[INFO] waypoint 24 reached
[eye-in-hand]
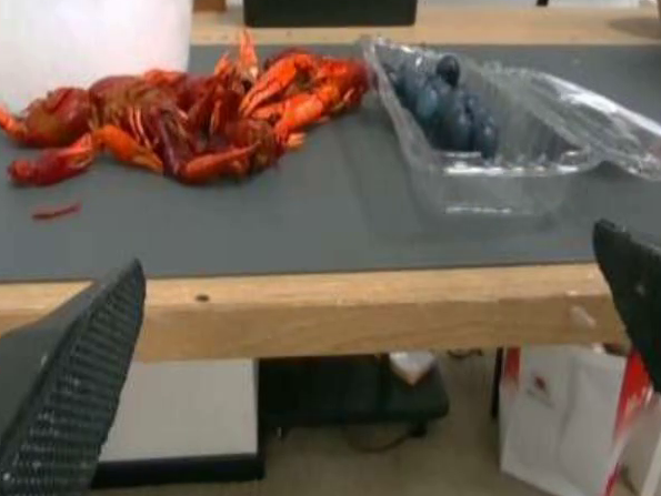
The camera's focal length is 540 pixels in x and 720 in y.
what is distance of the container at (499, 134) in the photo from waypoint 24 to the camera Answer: 37.2 cm
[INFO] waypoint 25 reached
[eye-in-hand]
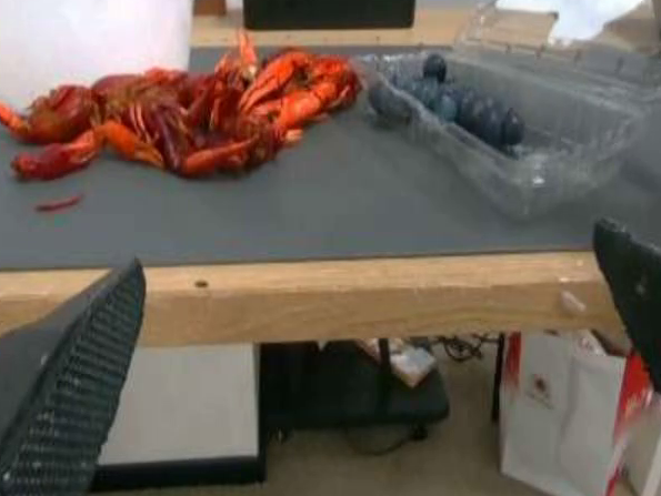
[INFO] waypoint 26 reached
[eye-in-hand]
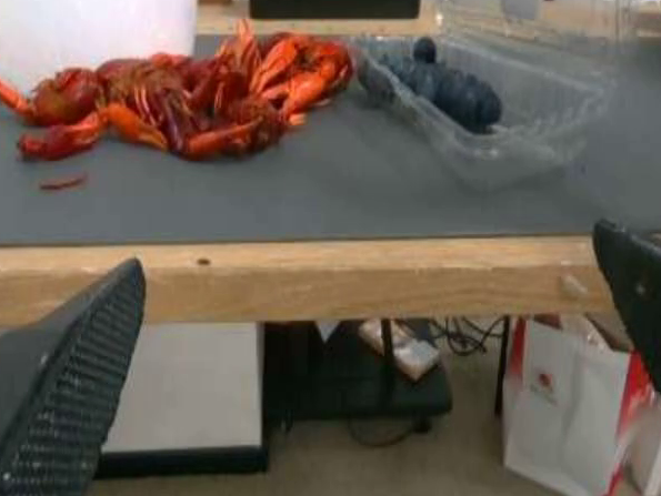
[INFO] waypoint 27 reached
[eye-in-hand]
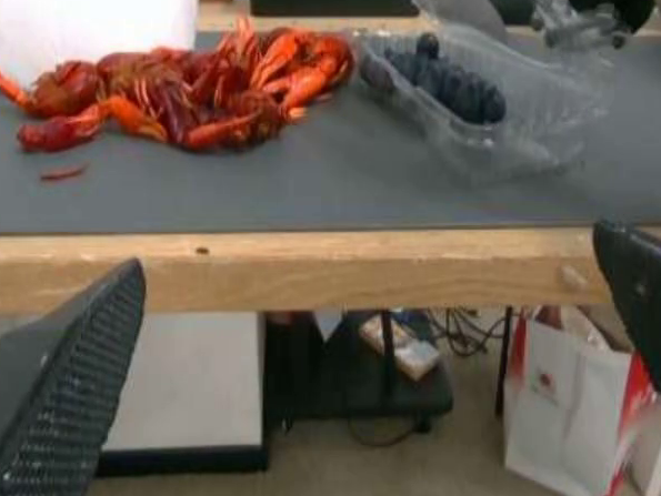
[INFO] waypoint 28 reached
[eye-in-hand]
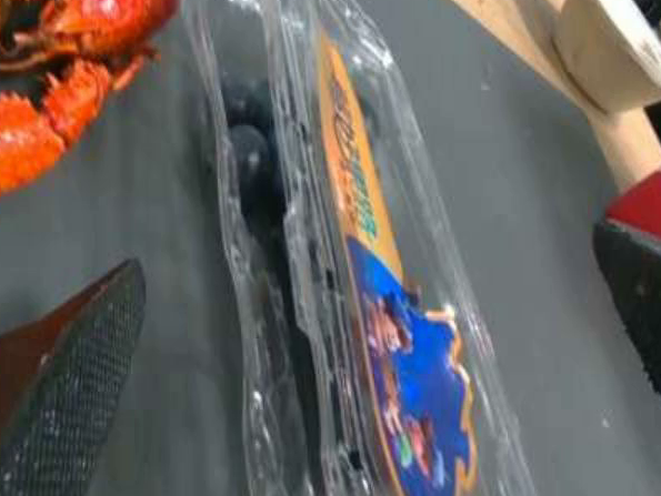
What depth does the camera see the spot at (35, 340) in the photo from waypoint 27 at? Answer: 8.9 cm
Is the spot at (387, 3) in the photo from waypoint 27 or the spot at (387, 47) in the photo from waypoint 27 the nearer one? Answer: the spot at (387, 47) in the photo from waypoint 27
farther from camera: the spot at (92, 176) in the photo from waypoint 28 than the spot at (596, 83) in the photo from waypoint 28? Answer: no
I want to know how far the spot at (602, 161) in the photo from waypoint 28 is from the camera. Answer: 53.0 cm
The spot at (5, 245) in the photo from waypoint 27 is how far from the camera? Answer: 24.5 cm
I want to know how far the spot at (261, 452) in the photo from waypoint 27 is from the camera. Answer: 116.3 cm
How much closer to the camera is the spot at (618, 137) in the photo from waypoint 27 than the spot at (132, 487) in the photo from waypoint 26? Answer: 76.3 cm
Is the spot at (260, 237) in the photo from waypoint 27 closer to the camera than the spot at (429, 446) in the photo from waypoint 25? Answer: yes
